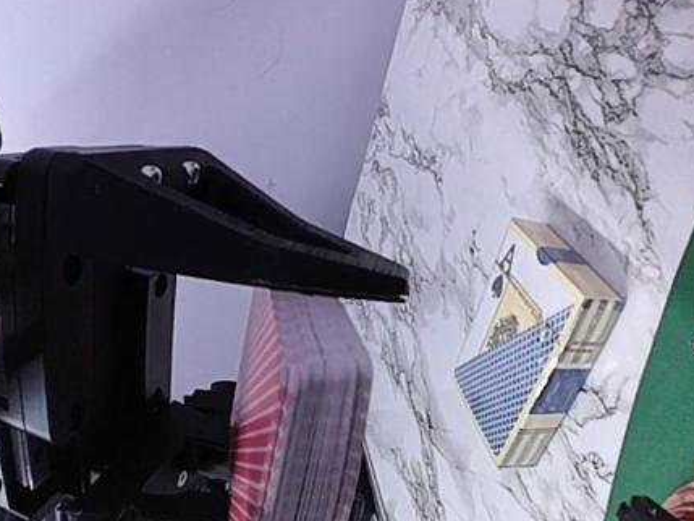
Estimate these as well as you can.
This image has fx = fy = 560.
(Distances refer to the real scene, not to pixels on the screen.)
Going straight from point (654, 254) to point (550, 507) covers 12 centimeters.
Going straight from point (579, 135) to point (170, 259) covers 19 centimeters.
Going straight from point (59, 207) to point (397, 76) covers 41 centimeters.
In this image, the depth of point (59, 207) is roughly 10 centimeters.
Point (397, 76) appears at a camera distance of 47 centimeters.
